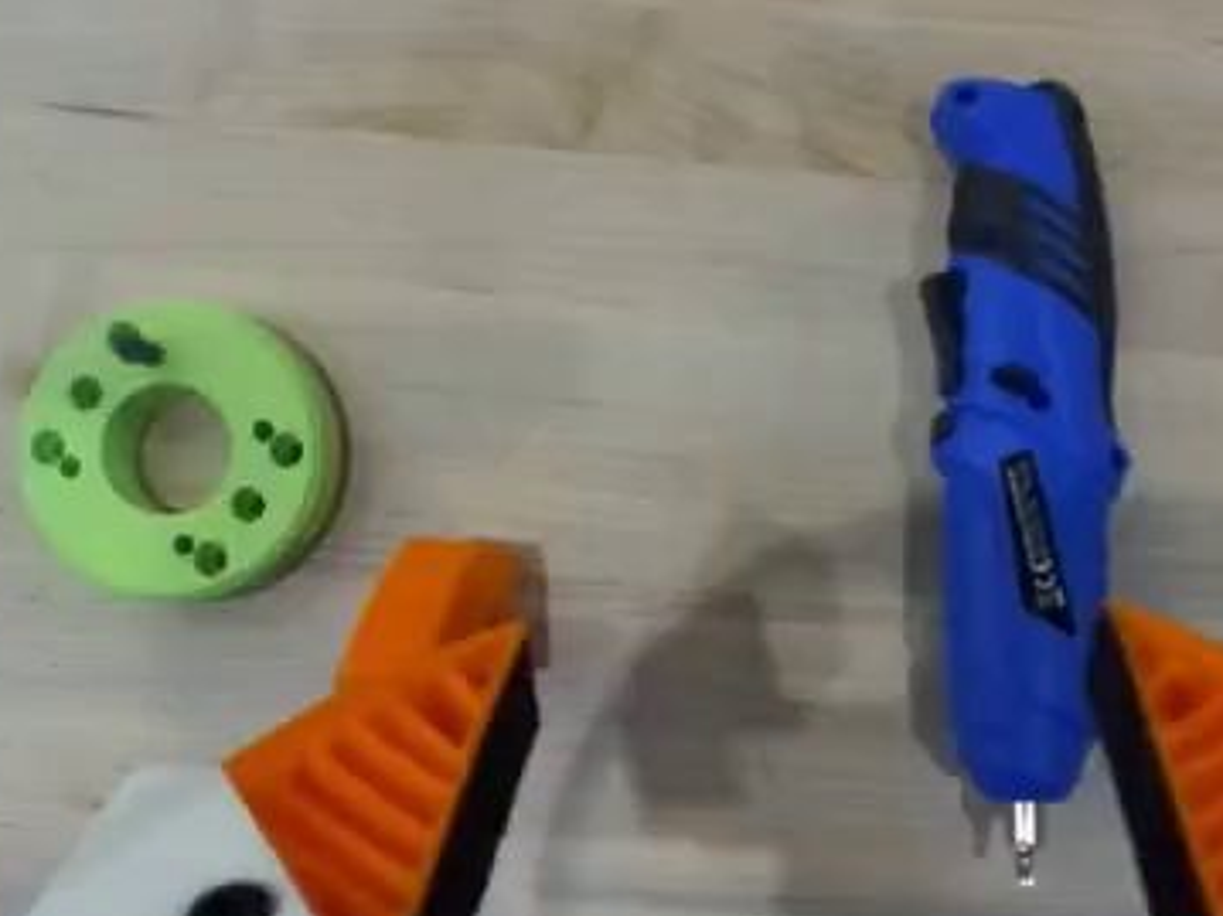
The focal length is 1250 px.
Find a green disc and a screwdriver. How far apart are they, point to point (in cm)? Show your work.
Green disc: at (172, 349), depth ≈ 36.1 cm
Screwdriver: at (1020, 297), depth ≈ 34.4 cm
Difference in the image plane ≈ 24.3 cm
Depth difference = 36.1 - 34.4 = 1.7 cm
Total distance = √(difference in the image plane² + depth difference²) = √(24.3² + 1.7²) = 24.4 cm
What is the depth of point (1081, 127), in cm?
35.3
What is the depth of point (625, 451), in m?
0.38
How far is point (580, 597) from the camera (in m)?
0.38
